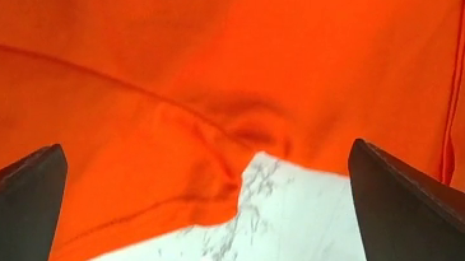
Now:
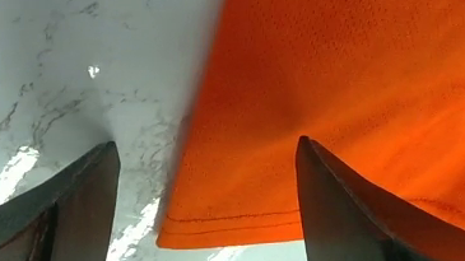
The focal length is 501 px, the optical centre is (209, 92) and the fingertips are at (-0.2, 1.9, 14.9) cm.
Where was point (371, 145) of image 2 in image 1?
[97, 177]
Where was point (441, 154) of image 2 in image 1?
[158, 164]
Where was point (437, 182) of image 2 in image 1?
[174, 182]
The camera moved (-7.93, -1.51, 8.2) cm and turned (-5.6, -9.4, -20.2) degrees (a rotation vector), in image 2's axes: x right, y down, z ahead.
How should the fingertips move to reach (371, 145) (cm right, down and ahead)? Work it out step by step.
Match in image 1: (97, 177)
Lens distortion: small
Corrected for the turn = (97, 177) rotated by (5.6, 9.4, 20.2) degrees = (167, 98)
Parallax in x = 167 - 371 = -204 px
Pixels from centre = 167 - 209 = -42 px
Depth = (focal length · move right - pixels from centre · move ahead) / parallax = (501 · (-7.93) - (-42) · 8.2) / (-204) = (-3972.93 - (-344.4)) / (-204) = -3628.53 / (-204) = 17.8 cm
Right of the camera = (x - centre x) · depth / focal length = (371 - 209) · 17.8 / 501 = 5.8 cm
Down from the camera = (y - centre y) · depth / focal length = (145 - 92) · 17.8 / 501 = 1.9 cm
From the fingertips = (right, down, depth) - fingertips = (5.8, 1.9, 17.8) - (-0.2, 1.9, 14.9) = (6.0, 0.0, 2.9) cm
Is that point where the fingertips would close? no
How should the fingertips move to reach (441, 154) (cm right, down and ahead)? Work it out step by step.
Match in image 1: (158, 164)
Lens distortion: small
Corrected for the turn = (158, 164) rotated by (5.6, 9.4, 20.2) degrees = (226, 108)
Parallax in x = 226 - 441 = -215 px
Pixels from centre = 226 - 209 = 17 px
Depth = (focal length · move right - pixels from centre · move ahead) / parallax = (501 · (-7.93) - 17 · 8.2) / (-215) = (-3972.93 - 139.4) / (-215) = -4112.33 / (-215) = 19.1 cm
Right of the camera = (x - centre x) · depth / focal length = (441 - 209) · 19.1 / 501 = 8.8 cm
Down from the camera = (y - centre y) · depth / focal length = (154 - 92) · 19.1 / 501 = 2.4 cm
From the fingertips = (right, down, depth) - fingertips = (8.8, 2.4, 19.1) - (-0.2, 1.9, 14.9) = (9.0, 0.5, 4.2) cm
Is that point where the fingertips would close? no
